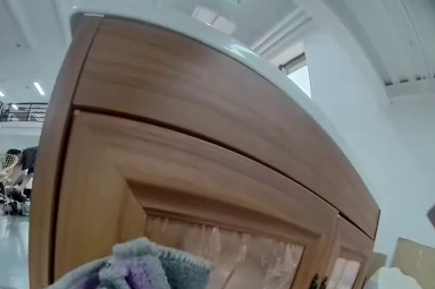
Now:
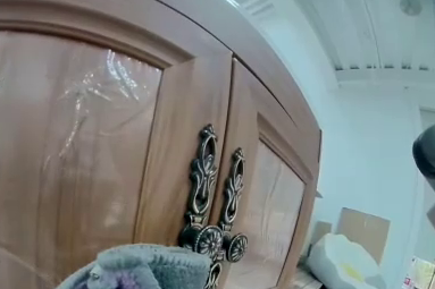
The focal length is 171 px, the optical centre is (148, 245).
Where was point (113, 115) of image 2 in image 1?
[280, 283]
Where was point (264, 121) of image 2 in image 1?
[342, 248]
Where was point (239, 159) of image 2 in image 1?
[324, 285]
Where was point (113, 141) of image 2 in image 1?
out of view
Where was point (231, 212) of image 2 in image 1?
out of view
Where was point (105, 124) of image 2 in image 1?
[276, 288]
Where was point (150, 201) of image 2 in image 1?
out of view
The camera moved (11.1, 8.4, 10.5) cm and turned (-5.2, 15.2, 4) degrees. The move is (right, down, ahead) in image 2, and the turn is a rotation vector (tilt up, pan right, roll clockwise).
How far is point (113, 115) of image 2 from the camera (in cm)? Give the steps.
In image 1: (280, 283)
Lens distortion: too large to triangulate
Estimated depth: about 7.5 cm
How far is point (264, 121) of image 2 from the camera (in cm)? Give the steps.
In image 1: (342, 248)
Lens distortion: too large to triangulate
Estimated depth: about 11.9 cm
